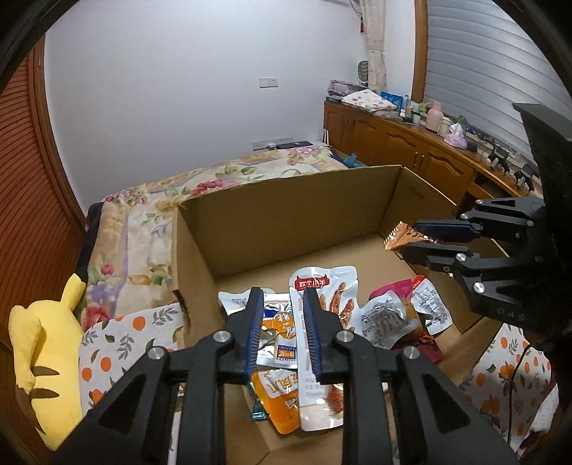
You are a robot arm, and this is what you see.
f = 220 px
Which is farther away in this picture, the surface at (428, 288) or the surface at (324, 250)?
The surface at (324, 250), by depth.
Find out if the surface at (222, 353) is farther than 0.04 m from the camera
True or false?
True.
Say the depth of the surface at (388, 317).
Around 0.197 m.
